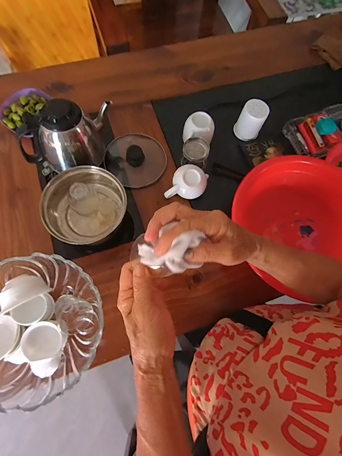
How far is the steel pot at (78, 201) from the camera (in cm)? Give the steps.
Edges: (39, 205), (127, 205)
Physical span ~ 18.6 cm
Apparent span = 127 - 39 = 88 px
Focal length ~ 250 px
Depth = focal length * physical span / apparent span = 250 * 18.6 / 88 = 52.8 cm
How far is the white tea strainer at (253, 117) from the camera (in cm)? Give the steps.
Edges: (262, 100), (240, 140)
Physical span ~ 11.8 cm
Apparent span = sqrt((262 - 240)**2 + (140 - 100)**2) = 46 px
Depth = focal length * physical span / apparent span = 250 * 11.8 / 46 = 64.1 cm
